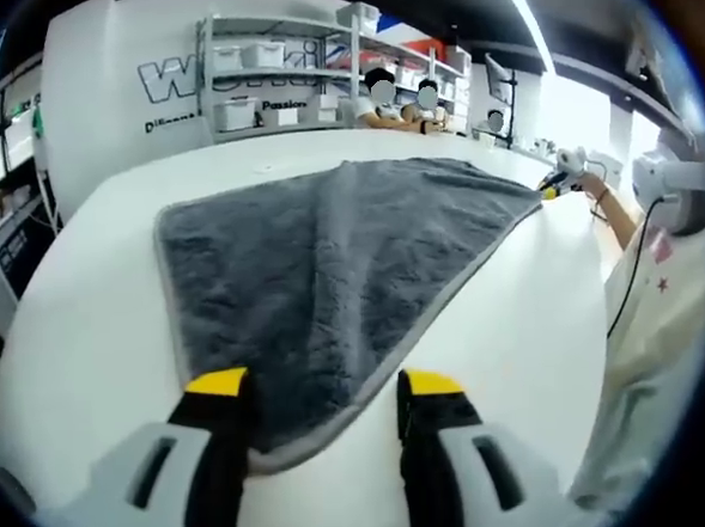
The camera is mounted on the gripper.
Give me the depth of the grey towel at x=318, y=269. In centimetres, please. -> 18.4 centimetres
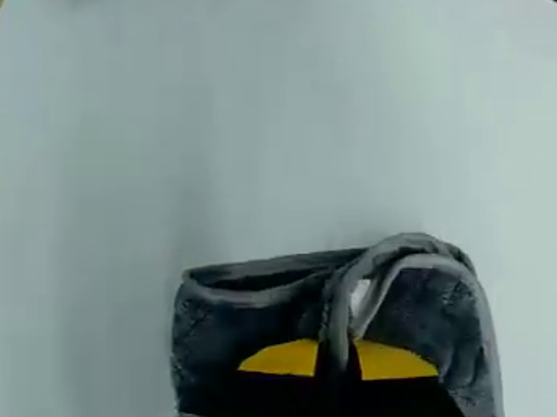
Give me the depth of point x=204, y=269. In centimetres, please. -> 18.5 centimetres
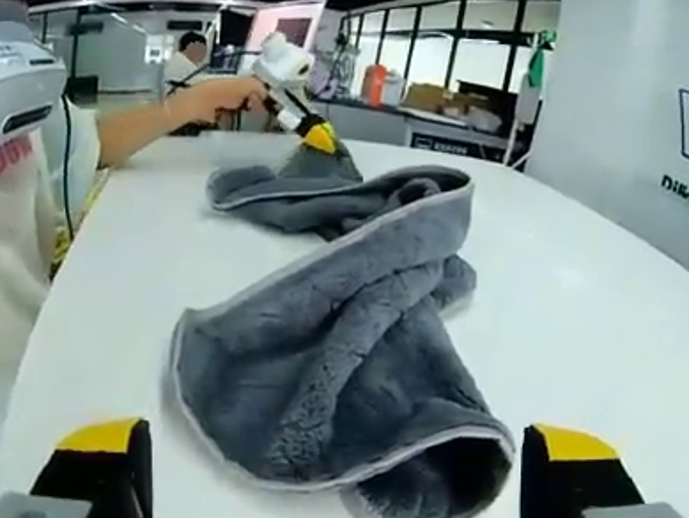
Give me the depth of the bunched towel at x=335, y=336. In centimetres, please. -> 20.0 centimetres
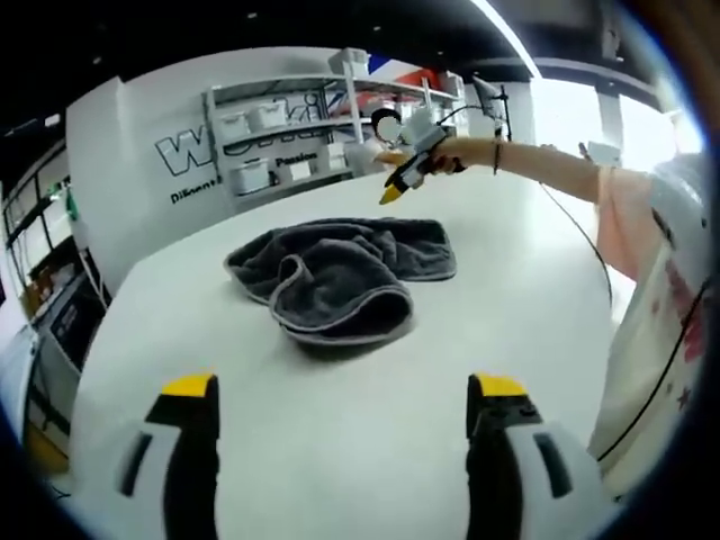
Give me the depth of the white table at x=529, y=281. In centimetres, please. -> 27.7 centimetres
